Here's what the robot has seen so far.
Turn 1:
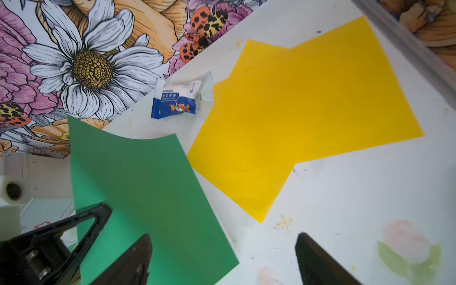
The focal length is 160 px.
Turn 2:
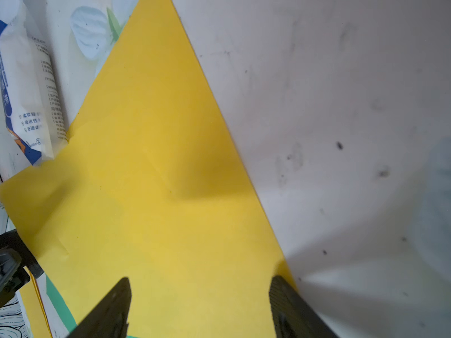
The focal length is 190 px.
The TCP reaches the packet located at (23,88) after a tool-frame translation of 17.5cm to the left, 7.7cm up and 13.7cm forward.
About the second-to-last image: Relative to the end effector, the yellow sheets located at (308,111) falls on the right.
